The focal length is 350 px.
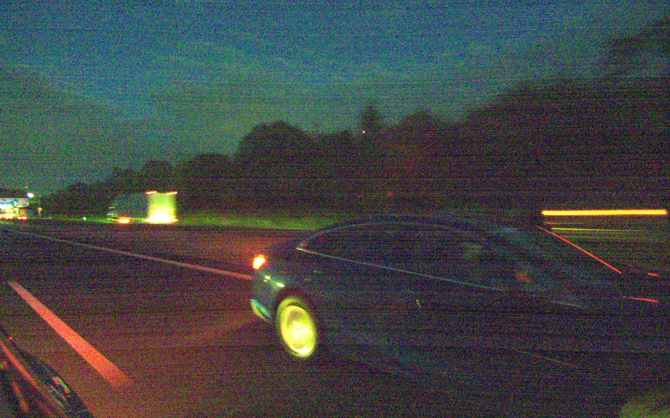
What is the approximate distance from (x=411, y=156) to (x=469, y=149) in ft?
15.9

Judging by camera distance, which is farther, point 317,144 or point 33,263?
point 317,144

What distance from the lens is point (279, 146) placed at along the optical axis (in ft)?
176

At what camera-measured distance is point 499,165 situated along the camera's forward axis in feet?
98.1

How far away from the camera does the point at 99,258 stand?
11.8 metres

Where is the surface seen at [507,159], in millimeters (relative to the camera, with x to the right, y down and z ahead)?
(13654, -3636, 26692)

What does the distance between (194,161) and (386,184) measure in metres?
36.7

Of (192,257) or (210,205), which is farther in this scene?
(210,205)

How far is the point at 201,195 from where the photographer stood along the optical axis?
59.2 m

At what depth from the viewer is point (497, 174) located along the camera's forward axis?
89.3 ft

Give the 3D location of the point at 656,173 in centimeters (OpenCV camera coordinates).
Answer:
(1983, -204, 2113)

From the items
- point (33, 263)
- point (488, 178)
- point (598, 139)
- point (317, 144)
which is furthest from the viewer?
point (317, 144)

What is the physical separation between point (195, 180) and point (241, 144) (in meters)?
9.79

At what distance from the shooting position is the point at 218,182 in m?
52.9

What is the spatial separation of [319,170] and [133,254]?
3023 centimetres

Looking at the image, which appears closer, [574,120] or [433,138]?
[574,120]

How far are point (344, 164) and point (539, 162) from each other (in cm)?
1884

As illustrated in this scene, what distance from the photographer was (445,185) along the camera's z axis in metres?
30.4

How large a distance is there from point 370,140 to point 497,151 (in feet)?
50.4

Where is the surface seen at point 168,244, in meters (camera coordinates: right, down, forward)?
(-6.35, 1.39, 13.65)

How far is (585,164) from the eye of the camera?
2351 centimetres

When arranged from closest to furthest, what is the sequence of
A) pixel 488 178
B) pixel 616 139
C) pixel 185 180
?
pixel 616 139 → pixel 488 178 → pixel 185 180

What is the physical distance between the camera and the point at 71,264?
1038cm
